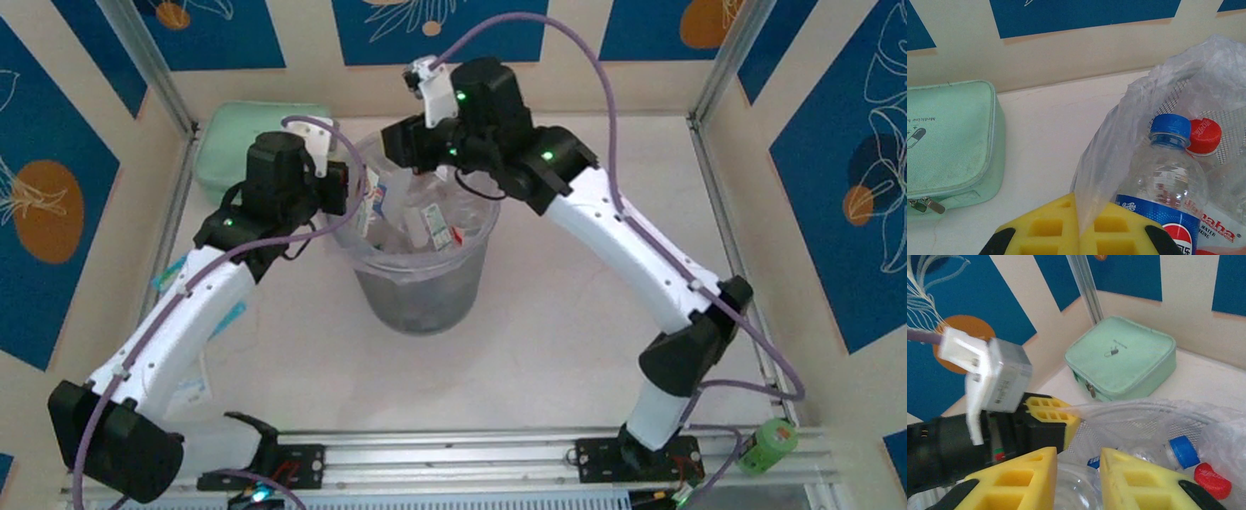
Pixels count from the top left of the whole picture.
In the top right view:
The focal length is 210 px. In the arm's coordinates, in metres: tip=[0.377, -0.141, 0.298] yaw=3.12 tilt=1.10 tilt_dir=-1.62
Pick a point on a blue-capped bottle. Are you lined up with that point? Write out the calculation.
Blue-capped bottle: at (1166, 186)
Spot straight below the gripper: (1080, 204)
Error right in the image: about 0.060 m
Error up in the image: about 0.023 m
Image right, in the arm's axes = (cos(yaw), sin(yaw)) = (cos(3.12), sin(3.12)) = (-1.000, 0.022)
Image up, in the arm's axes = (-sin(yaw), cos(yaw)) = (-0.022, -1.000)
Move = error right * image right + error up * image up = 0.060 * (-1.000, 0.022) + 0.023 * (-0.022, -1.000) = (-0.061, -0.022) m
Target = tip + move = (0.377, -0.141) + (-0.061, -0.022) = (0.316, -0.163) m
Distance to move = sqrt((-0.061)^2 + (-0.022)^2) = 0.065 m
Lined up (within 0.02 m)? 0.065 >= 0.02, so no
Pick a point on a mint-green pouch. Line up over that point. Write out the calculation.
Mint-green pouch: at (949, 138)
Spot straight below the gripper: (1080, 204)
Error right in the image: about -0.203 m
Error up in the image: about 0.161 m
Image right, in the arm's axes = (cos(yaw), sin(yaw)) = (cos(3.12), sin(3.12)) = (-1.000, 0.022)
Image up, in the arm's axes = (-sin(yaw), cos(yaw)) = (-0.022, -1.000)
Move = error right * image right + error up * image up = -0.203 * (-1.000, 0.022) + 0.161 * (-0.022, -1.000) = (0.199, -0.165) m
Target = tip + move = (0.377, -0.141) + (0.199, -0.165) = (0.576, -0.306) m
Distance to move = sqrt(0.199^2 + (-0.165)^2) = 0.259 m
Lined up already (within 0.02 m)? 0.259 >= 0.02, so no
